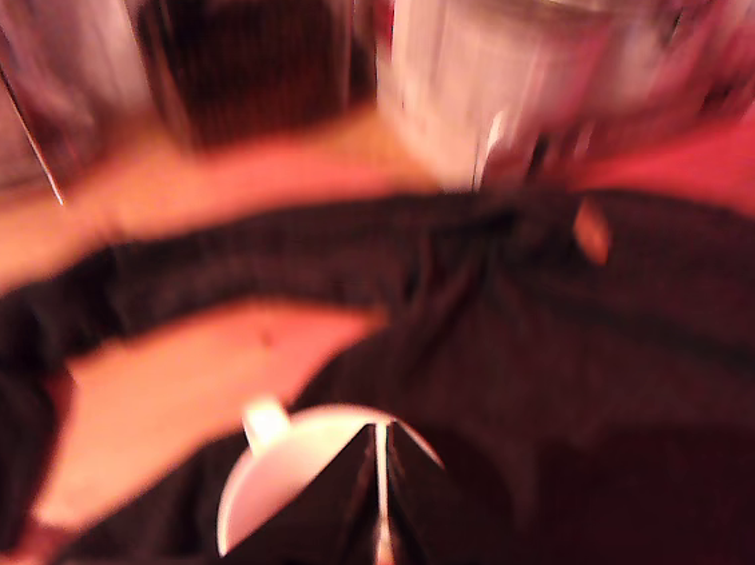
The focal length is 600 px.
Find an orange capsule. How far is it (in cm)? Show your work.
Pixel: (589, 227)
Endpoints: (583, 198), (598, 264)
Apparent size = sqrt((598 - 583)^2 + (264 - 198)^2) = 68 px
Actual size: about 4.0 cm
Depth = focal length * actual size / apparent size = 600 * 4.0 / 68 = 35.3 cm
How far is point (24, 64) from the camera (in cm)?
37.2
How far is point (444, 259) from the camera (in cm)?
35.7
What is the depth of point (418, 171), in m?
0.444
